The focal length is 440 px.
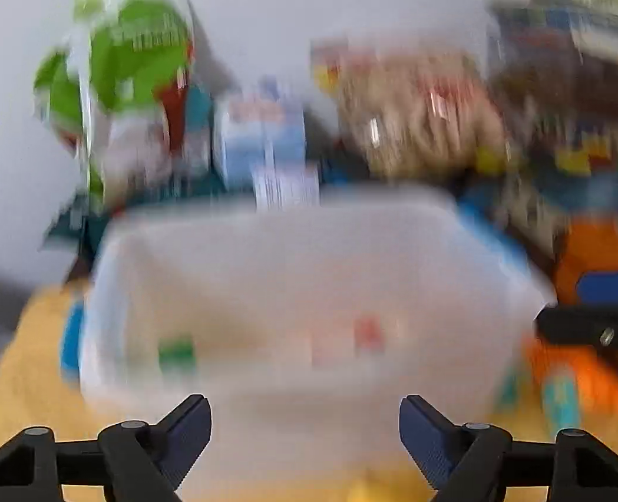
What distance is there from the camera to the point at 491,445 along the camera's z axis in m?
0.08

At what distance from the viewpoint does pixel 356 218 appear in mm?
349

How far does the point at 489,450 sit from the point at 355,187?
1.507ft

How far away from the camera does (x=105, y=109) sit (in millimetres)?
436

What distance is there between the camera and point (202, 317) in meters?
0.35

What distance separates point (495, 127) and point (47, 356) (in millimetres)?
561

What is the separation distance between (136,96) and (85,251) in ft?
0.63

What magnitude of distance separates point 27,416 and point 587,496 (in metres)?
0.38

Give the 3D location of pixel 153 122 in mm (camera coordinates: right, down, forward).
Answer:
(-174, -149, 467)

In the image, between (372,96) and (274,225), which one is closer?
(274,225)

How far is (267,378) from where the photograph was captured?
184mm

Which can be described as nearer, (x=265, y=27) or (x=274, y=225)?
(x=274, y=225)

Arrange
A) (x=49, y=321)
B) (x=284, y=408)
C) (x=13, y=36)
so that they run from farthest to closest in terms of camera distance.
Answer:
(x=13, y=36) > (x=49, y=321) > (x=284, y=408)

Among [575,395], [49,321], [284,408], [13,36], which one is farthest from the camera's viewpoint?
[13,36]

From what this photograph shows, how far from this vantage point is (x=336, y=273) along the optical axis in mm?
364

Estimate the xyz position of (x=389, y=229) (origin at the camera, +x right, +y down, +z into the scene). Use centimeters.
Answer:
(6.5, -1.8, 35.9)

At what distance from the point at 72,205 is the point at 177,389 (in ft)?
1.61

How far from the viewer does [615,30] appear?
1.202 ft

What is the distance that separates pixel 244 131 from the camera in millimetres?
487

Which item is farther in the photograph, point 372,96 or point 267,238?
point 372,96

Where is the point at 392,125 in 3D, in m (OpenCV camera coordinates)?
(0.099, -0.151, 0.511)

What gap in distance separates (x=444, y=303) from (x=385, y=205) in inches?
3.61

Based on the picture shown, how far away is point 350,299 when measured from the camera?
1.240 feet
